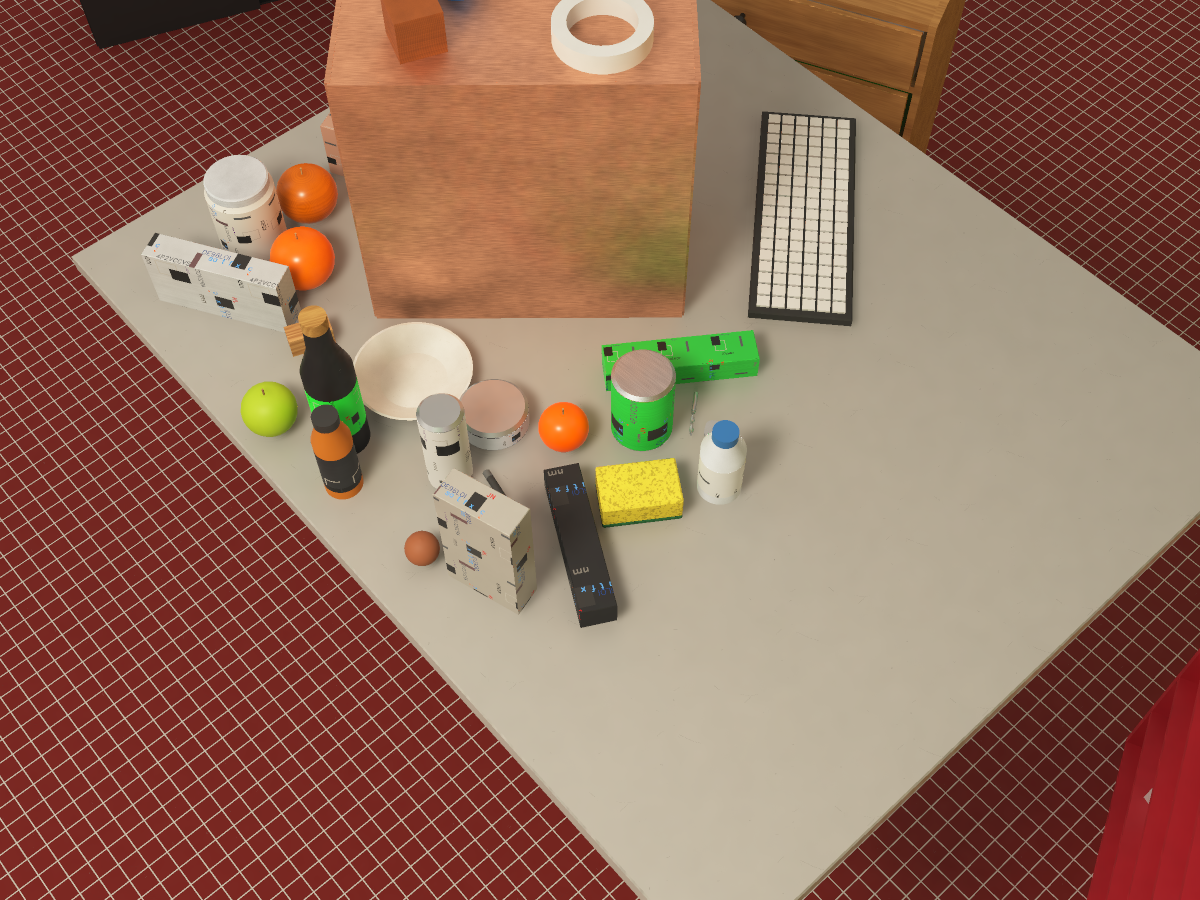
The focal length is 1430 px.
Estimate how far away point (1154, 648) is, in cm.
252.9
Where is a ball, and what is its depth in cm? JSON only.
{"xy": [422, 548], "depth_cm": 158.9}
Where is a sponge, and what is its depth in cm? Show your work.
Location: (639, 492)
Endpoints: (597, 497), (680, 487)
Span in the image = √((680 − 597)² + (497 − 487)²) = 84 px
Real span ≈ 9.6 cm
Depth = focal length × real span / span in the image = 1430 × 9.6 / 84 = 163.4 cm
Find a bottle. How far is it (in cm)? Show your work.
Location: (721, 464)
Endpoints: (699, 459), (744, 464)
Span in the image = √((744 − 699)² + (464 − 459)²) = 45 px
Real span ≈ 5.1 cm
Depth = focal length × real span / span in the image = 1430 × 5.1 / 45 = 162.1 cm
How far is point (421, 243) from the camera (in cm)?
169.2
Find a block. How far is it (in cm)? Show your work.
Location: (414, 28)
Endpoints: (386, 32), (444, 23)
Span in the image = √((444 − 386)² + (32 − 23)²) = 59 px
Real span ≈ 6.0 cm
Depth = focal length × real span / span in the image = 1430 × 6.0 / 59 = 145.4 cm
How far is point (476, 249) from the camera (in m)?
1.701
